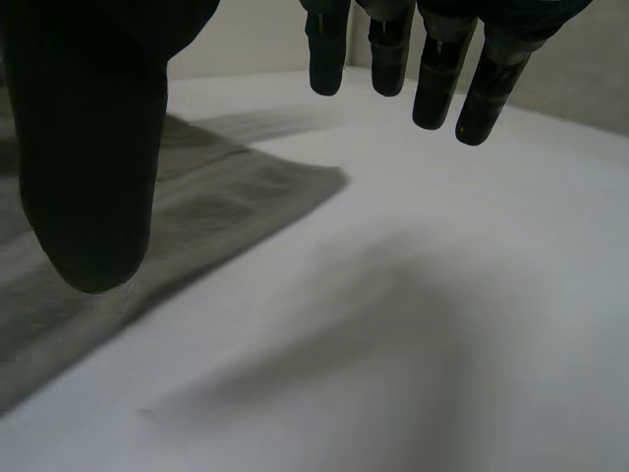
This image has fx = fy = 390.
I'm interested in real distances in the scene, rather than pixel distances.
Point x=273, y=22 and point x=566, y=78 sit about 20.0 inches from each other.
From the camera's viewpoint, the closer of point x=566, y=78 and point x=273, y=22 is point x=566, y=78.
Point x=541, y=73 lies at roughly 23.9 inches from the camera.
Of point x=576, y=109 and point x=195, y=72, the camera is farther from point x=195, y=72.
